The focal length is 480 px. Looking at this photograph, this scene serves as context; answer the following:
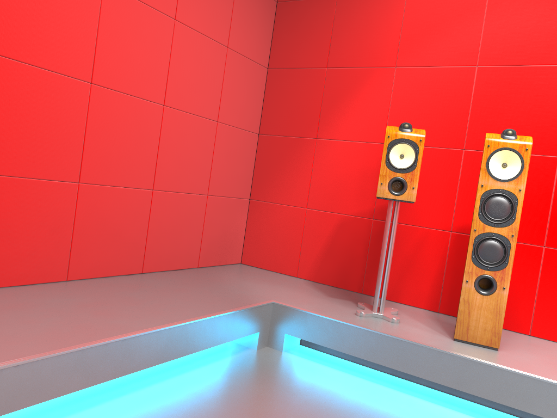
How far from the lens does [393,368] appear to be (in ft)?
7.45

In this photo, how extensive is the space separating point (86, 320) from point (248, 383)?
74 cm

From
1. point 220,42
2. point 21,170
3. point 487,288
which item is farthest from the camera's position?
point 220,42

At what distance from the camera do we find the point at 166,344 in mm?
1951

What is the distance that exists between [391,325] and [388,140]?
3.15 ft

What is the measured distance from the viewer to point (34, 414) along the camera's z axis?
1.62m

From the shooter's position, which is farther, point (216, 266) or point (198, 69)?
point (216, 266)

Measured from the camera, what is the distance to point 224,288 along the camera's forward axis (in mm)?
2779

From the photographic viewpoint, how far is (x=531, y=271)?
2.68 m

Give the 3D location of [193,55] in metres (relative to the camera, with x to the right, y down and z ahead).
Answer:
(-0.52, -0.94, 2.97)

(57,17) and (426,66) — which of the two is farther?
(426,66)

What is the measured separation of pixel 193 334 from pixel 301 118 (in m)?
1.92

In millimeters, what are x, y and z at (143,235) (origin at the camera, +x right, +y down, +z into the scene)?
(-793, 158, 2832)

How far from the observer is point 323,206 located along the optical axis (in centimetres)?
337

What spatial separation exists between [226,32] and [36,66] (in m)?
1.39

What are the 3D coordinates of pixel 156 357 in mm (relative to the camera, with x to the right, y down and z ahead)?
(-483, 591, 1915)

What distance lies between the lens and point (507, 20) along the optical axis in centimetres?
280

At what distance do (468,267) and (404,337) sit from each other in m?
0.46

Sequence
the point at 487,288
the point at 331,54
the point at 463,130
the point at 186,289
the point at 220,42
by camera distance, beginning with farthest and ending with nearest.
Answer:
the point at 331,54, the point at 220,42, the point at 463,130, the point at 186,289, the point at 487,288

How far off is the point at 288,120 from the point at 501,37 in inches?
57.9

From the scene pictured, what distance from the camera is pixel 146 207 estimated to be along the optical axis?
2.82 meters

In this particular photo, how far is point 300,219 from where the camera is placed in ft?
11.3
